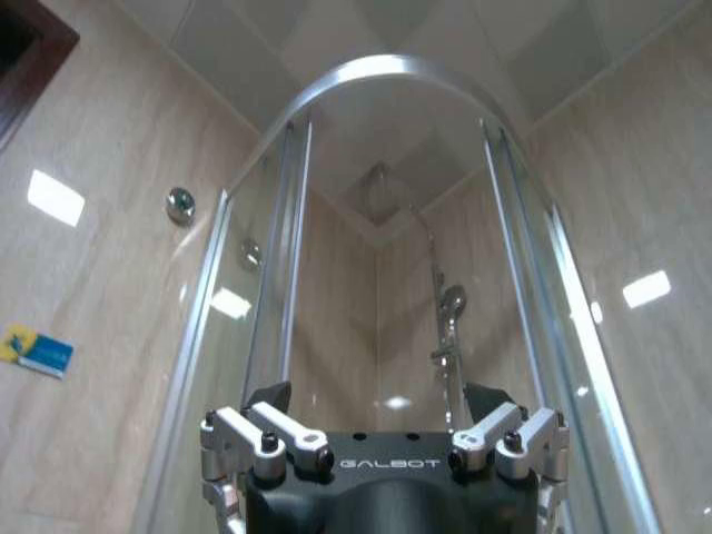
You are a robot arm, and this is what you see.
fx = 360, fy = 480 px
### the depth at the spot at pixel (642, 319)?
0.956 m

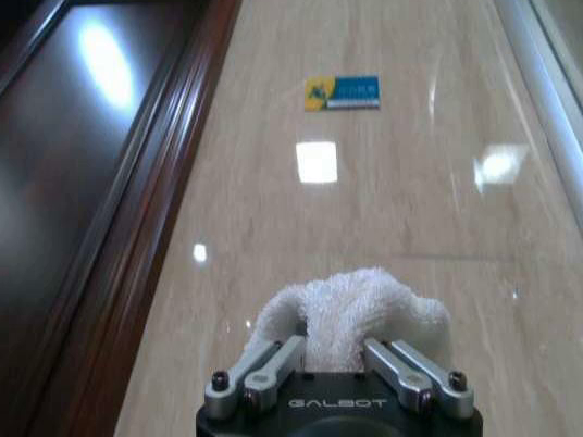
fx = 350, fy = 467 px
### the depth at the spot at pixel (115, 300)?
0.388 m

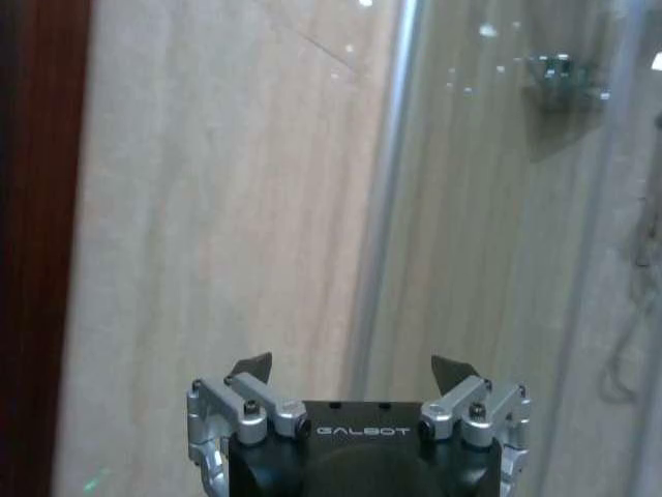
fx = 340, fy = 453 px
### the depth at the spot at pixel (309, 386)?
0.687 m

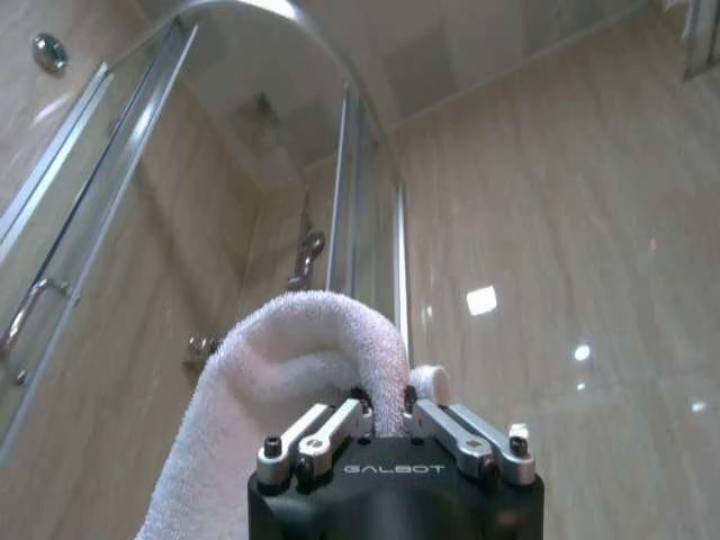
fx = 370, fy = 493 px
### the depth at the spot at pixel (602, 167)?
1.201 m

